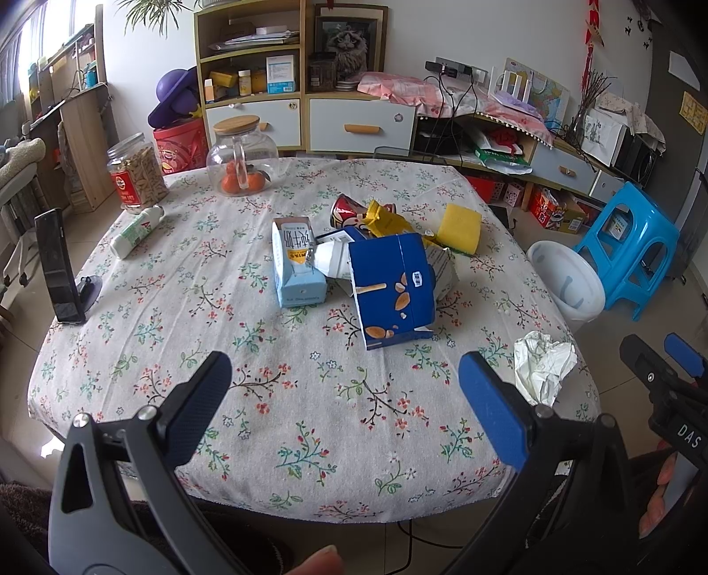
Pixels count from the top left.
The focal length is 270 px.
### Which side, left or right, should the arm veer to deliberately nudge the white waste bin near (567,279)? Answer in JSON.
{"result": "right"}

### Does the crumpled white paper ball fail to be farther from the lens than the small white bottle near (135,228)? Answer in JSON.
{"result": "yes"}

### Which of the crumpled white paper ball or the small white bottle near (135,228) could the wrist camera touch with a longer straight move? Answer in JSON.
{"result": "the small white bottle"}

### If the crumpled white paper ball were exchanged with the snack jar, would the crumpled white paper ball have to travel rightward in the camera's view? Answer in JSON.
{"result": "no"}

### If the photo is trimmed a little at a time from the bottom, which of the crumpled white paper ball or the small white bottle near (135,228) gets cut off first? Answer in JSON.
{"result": "the crumpled white paper ball"}

